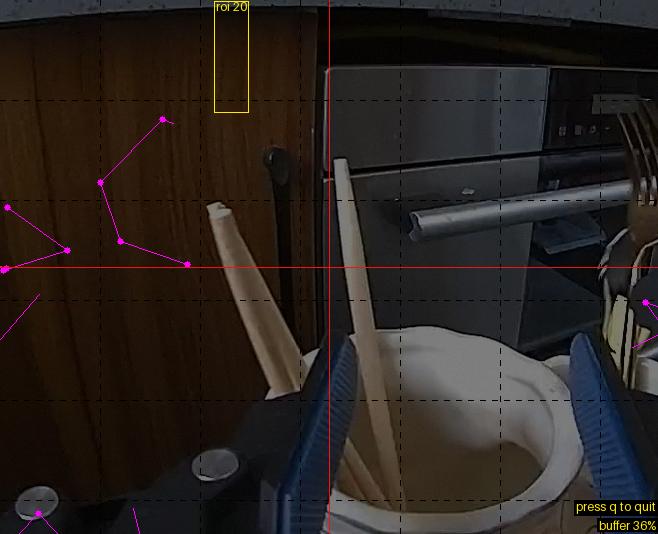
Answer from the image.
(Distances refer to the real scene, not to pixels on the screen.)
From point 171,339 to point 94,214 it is 11 cm.
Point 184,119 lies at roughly 38 cm from the camera.
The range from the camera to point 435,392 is 19 cm.
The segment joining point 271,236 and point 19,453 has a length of 26 cm.
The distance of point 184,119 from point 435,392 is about 26 cm.
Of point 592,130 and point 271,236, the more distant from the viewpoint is point 592,130.
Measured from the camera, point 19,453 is 42 cm away.
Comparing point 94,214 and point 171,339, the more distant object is point 171,339.
